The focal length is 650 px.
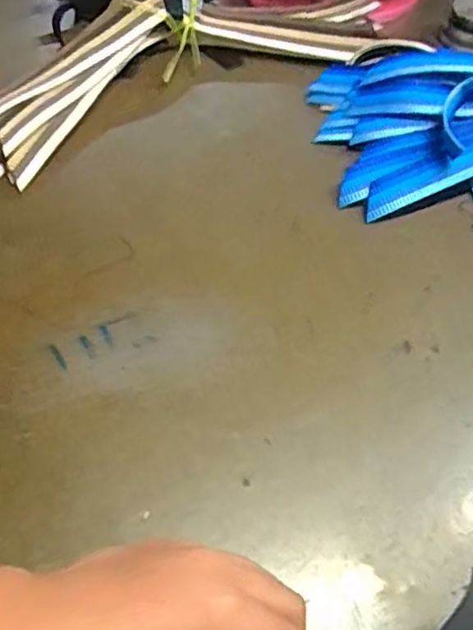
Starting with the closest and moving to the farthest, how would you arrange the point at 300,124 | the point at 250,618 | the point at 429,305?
1. the point at 250,618
2. the point at 429,305
3. the point at 300,124

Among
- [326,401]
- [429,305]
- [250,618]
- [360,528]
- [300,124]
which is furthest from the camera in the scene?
[300,124]

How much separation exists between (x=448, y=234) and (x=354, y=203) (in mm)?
68

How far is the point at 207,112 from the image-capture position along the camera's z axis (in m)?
0.491

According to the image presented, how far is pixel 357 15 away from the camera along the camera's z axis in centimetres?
54.3

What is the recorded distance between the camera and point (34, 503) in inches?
12.37

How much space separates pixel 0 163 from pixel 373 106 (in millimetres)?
266

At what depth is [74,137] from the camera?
454 mm

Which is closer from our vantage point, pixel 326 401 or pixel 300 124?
pixel 326 401

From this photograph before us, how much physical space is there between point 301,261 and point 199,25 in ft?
0.748

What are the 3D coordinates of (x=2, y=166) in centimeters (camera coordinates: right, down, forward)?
(-15.6, -9.9, 43.2)

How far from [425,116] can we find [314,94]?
92 mm

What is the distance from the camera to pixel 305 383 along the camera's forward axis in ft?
1.194

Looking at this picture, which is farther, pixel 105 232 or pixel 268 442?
pixel 105 232

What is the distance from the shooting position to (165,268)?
1.323ft

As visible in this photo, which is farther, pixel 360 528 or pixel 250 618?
pixel 360 528

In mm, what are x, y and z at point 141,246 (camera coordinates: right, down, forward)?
(-60, -44, 411)

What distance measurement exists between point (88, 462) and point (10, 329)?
0.094 m

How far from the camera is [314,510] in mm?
328

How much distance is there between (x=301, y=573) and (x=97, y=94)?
353mm

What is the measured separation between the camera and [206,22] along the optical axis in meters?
0.514

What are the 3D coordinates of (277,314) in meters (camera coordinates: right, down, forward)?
(0.024, -0.001, 0.391)

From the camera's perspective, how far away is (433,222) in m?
0.451
